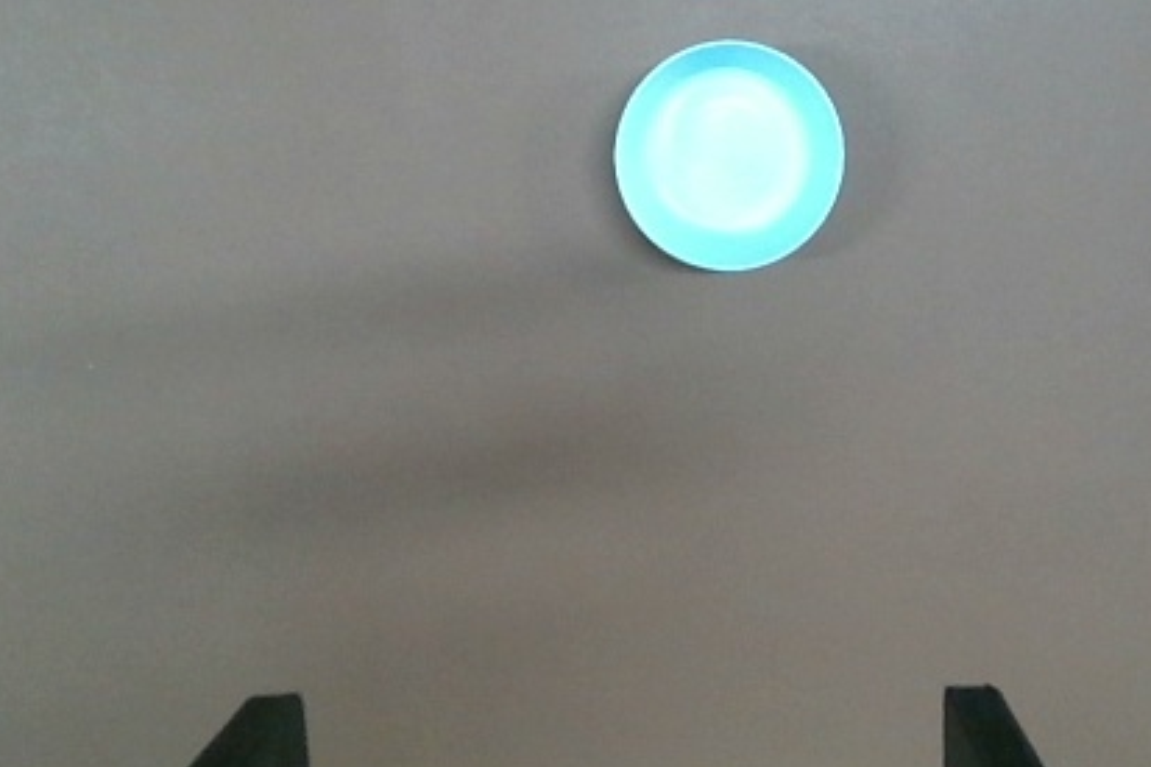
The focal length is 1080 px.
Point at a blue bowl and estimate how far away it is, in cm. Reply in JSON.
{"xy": [725, 157], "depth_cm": 60.1}
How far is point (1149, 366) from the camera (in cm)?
62.9
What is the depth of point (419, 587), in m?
0.653
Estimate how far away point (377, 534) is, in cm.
64.8
